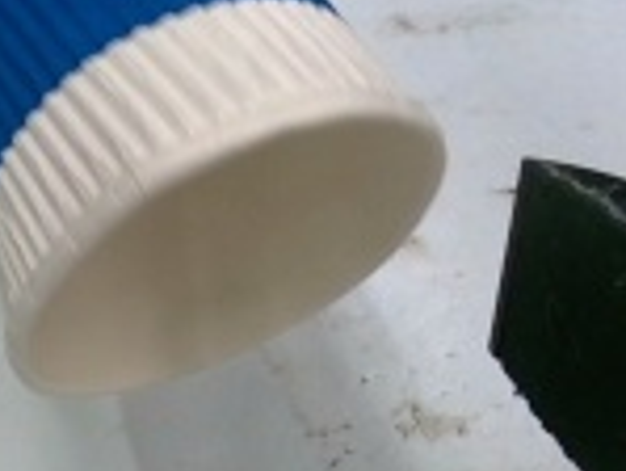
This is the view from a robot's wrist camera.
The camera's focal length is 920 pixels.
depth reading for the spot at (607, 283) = 3.9 inches.
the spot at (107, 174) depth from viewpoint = 4.5 inches.
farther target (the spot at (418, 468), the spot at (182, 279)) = The spot at (418, 468).
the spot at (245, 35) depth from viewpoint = 4.8 inches.
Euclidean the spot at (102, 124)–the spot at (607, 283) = 2.4 inches.
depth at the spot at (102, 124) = 4.6 inches.
